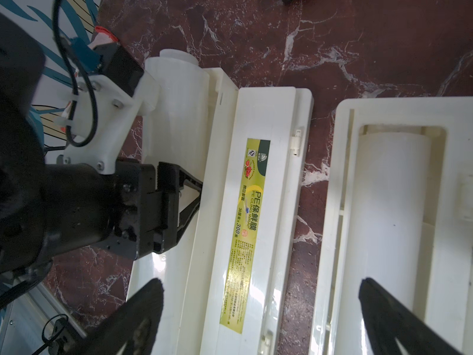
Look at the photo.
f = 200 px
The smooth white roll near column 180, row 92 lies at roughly 20.8 centimeters from the camera.
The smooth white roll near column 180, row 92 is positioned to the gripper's left.
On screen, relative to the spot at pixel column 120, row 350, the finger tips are higher.
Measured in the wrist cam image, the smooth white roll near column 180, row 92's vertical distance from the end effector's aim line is 6.7 centimeters up.
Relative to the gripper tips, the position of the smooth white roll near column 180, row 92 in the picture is higher.
